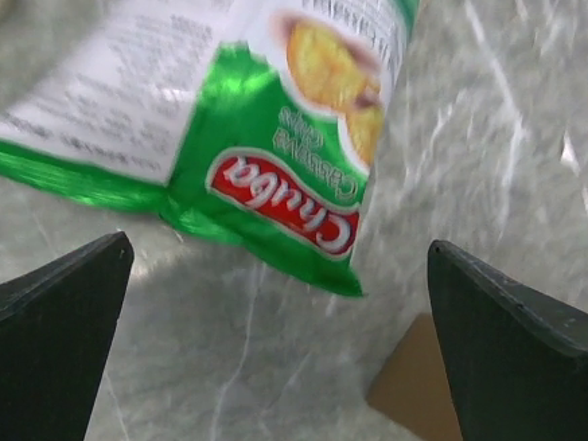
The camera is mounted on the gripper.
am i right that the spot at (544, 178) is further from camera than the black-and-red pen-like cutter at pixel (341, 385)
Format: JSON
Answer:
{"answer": null}
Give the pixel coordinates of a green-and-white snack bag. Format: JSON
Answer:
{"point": [273, 49]}
